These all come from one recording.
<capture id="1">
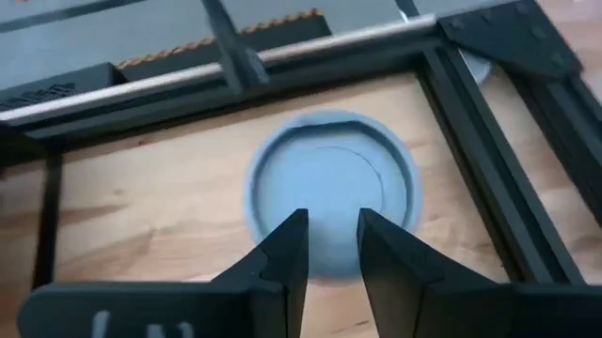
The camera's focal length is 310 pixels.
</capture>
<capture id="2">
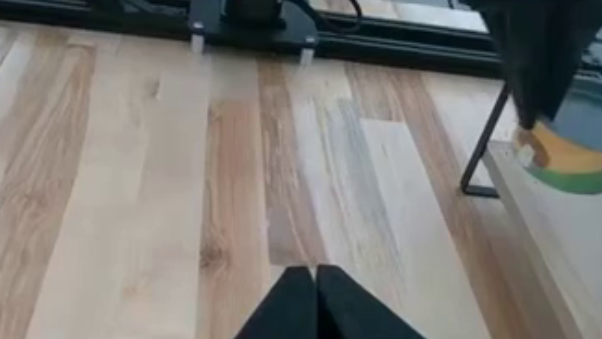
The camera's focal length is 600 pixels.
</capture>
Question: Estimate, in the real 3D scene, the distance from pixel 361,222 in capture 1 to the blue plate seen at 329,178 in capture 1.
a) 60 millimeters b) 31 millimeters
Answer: b) 31 millimeters

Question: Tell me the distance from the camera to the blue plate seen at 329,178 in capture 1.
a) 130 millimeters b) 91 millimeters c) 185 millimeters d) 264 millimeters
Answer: a) 130 millimeters

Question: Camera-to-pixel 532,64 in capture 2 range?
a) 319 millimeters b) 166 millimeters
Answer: a) 319 millimeters

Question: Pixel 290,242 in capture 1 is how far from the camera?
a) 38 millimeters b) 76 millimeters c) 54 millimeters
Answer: b) 76 millimeters

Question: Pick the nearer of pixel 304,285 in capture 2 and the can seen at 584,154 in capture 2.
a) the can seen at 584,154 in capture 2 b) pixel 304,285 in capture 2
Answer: b) pixel 304,285 in capture 2

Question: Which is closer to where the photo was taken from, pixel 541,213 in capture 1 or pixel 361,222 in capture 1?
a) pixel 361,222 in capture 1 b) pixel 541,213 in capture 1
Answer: a) pixel 361,222 in capture 1

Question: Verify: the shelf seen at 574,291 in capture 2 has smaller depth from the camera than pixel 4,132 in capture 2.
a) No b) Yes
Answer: b) Yes

